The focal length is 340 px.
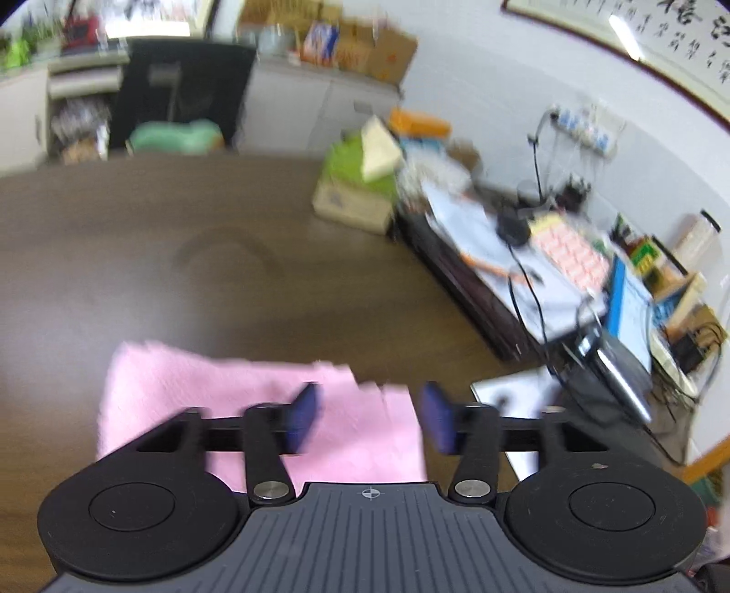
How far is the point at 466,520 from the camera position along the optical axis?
0.050 meters

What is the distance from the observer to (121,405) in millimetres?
154

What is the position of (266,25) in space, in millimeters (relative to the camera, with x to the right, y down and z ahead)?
(-572, -1511, 1273)

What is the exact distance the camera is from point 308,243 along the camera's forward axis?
348 mm

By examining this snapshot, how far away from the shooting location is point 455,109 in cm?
126.9

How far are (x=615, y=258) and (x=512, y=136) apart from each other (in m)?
0.790

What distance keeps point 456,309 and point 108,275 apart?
341mm

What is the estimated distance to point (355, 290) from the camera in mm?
322

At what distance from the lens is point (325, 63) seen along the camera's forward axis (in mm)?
1306

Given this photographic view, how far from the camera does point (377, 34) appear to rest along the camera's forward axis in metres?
1.220

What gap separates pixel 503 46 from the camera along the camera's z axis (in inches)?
39.02

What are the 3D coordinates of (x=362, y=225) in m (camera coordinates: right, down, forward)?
(-0.013, -0.104, 0.412)

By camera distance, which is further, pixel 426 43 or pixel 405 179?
pixel 426 43

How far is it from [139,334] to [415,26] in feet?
6.239

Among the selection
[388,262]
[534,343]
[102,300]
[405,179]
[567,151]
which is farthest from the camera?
[567,151]

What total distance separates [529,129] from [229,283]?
1204mm

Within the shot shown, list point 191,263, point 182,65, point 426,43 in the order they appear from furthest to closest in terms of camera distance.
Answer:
point 426,43 → point 182,65 → point 191,263

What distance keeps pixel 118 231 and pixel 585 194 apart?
3.841 feet

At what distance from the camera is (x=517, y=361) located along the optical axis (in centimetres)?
31.0

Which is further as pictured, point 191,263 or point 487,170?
point 487,170

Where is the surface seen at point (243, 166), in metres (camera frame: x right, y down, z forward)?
(-0.183, -0.202, 0.425)

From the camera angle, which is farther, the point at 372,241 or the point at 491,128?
the point at 491,128

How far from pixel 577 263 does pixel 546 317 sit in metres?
0.220
